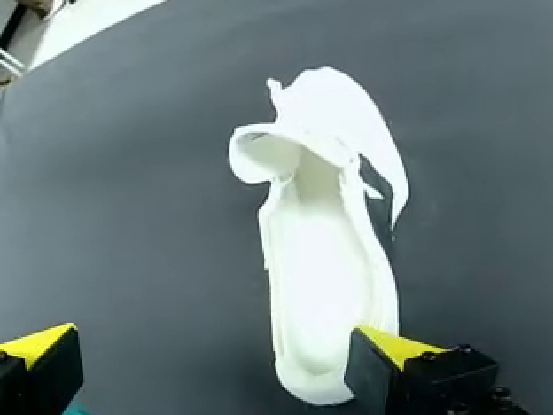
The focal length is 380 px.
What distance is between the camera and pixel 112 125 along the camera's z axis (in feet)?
1.626

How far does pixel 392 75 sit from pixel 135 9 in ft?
7.223

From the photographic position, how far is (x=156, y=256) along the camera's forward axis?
39.3cm

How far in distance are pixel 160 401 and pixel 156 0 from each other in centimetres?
225.2

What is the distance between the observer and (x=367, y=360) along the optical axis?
9.5cm

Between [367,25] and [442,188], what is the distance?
218mm

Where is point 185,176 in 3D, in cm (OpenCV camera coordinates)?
(-10.3, -3.5, 41.5)

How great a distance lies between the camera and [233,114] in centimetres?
42.2

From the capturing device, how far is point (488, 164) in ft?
1.003

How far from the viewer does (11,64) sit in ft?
7.495

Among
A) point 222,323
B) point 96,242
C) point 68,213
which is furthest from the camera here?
point 68,213

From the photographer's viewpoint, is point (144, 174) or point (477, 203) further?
point (144, 174)

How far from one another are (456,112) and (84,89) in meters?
0.569

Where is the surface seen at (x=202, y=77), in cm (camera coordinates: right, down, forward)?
(-9.3, -17.0, 46.1)

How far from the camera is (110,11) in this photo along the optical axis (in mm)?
2115

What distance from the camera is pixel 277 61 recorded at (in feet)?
1.400

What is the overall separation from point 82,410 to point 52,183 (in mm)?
345

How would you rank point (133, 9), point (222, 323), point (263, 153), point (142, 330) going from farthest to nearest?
point (133, 9) > point (142, 330) > point (222, 323) > point (263, 153)

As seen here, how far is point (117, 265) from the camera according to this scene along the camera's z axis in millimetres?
408

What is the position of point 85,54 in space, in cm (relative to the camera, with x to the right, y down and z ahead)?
(-35.7, -29.5, 60.5)

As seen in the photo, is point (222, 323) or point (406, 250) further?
point (222, 323)

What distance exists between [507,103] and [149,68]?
0.479 m

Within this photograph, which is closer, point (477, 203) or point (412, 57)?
point (477, 203)
